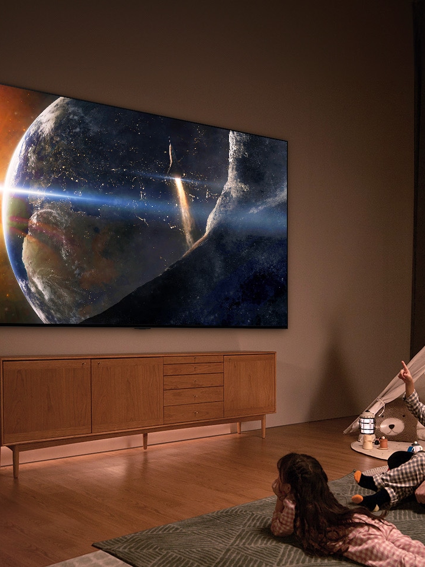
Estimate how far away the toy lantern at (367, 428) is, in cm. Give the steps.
Edge pixels: (366, 411), (366, 449)
Physical size ≈ 24.4 cm
Size in pixels = 449 - 411 = 38 px
Focal length ≈ 660 px
Distance from the camera = focal length × physical size / size in pixels = 660 × 24.4 / 38 = 423.8 cm
